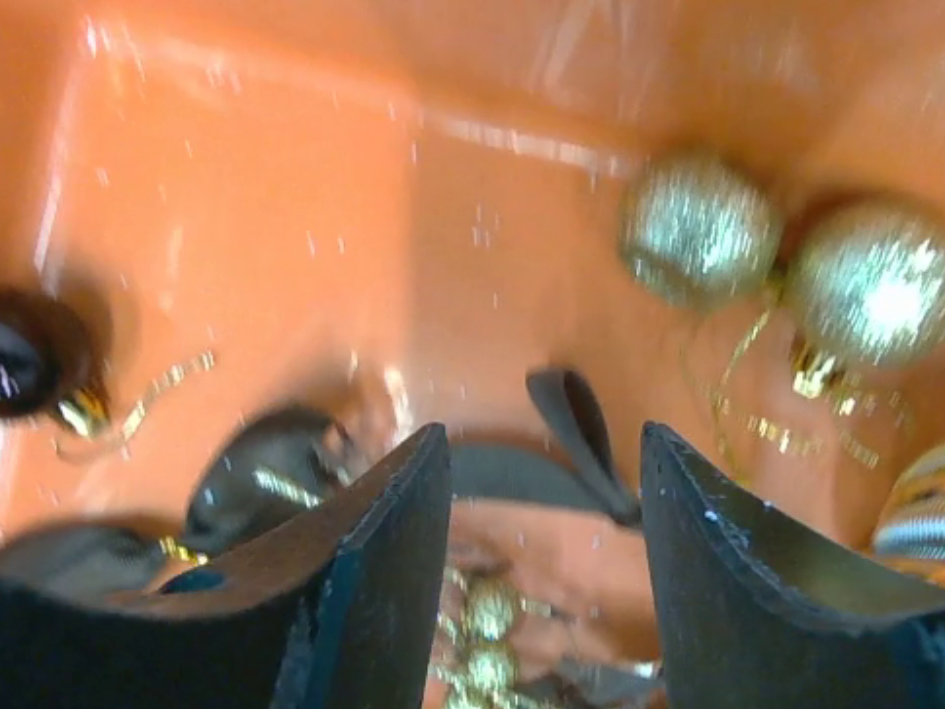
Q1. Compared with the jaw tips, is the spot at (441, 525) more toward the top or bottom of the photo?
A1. The spot at (441, 525) is nearer the bottom of the photo than the jaw tips.

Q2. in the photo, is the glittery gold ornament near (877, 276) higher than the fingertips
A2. Yes.

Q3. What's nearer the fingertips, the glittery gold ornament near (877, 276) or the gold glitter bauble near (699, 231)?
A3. It's the gold glitter bauble.

